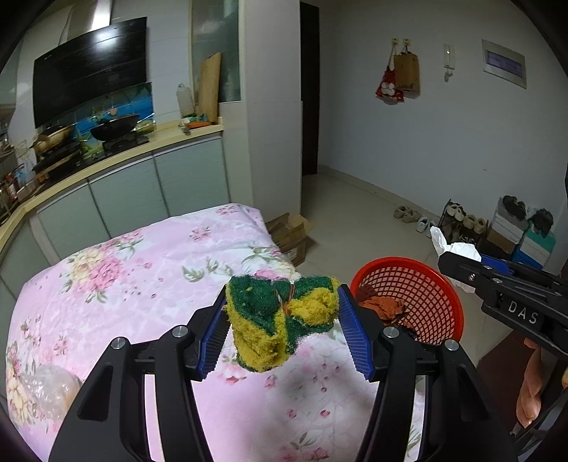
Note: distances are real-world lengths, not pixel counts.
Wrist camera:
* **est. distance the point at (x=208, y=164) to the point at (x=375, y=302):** 105.8 cm
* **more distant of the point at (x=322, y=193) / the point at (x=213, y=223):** The point at (x=322, y=193)
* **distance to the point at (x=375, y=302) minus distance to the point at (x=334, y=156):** -191.1 cm
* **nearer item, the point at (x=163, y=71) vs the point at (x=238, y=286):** The point at (x=238, y=286)
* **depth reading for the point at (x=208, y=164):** 109.1 cm
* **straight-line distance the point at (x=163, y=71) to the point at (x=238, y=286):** 167.2 cm
